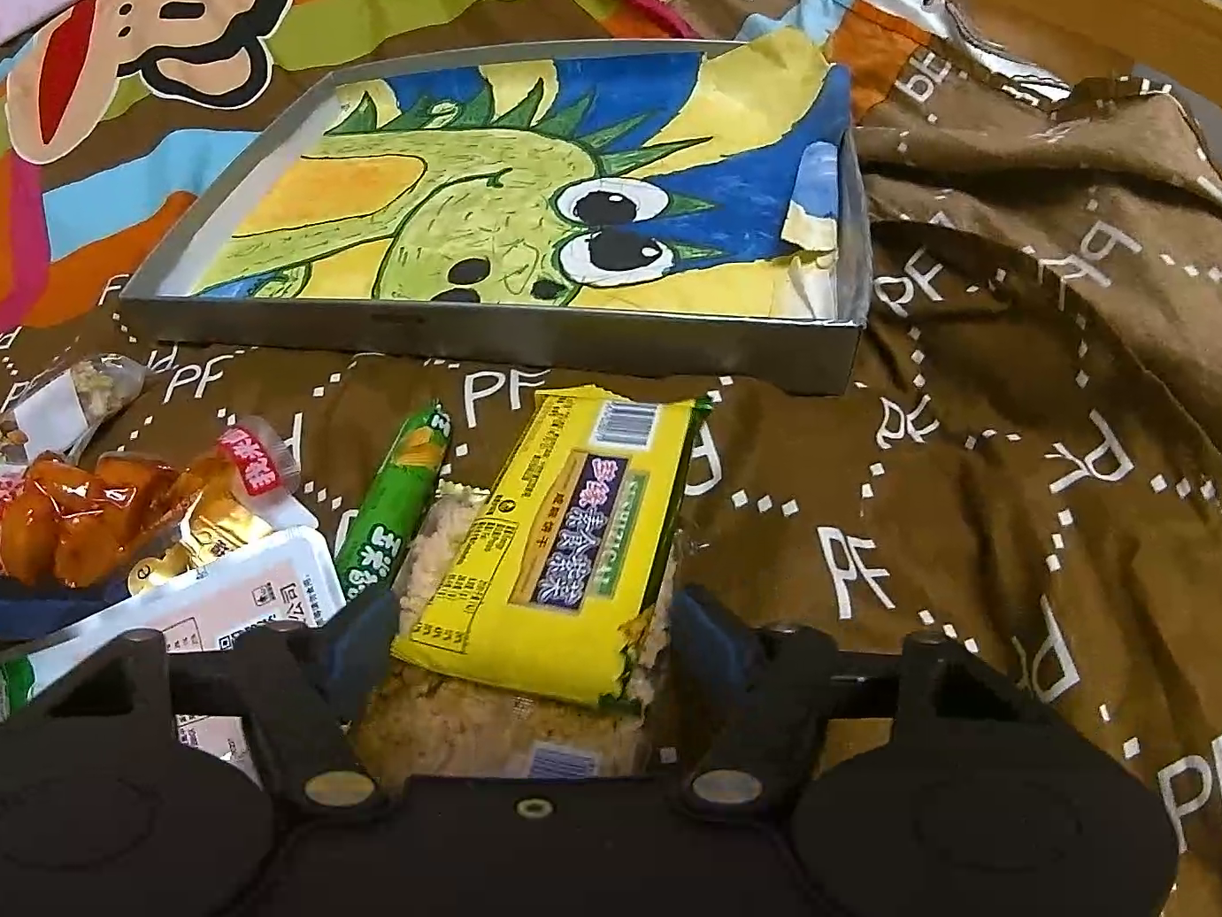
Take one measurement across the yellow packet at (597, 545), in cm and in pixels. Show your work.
Real size ~ 4.9 cm
Edges: (483, 509), (663, 566)
Size in pixels = sqrt((663 - 483)**2 + (566 - 509)**2) = 189 px
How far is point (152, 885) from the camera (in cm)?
3.7
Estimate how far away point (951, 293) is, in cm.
20.3
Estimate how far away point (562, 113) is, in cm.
37.5
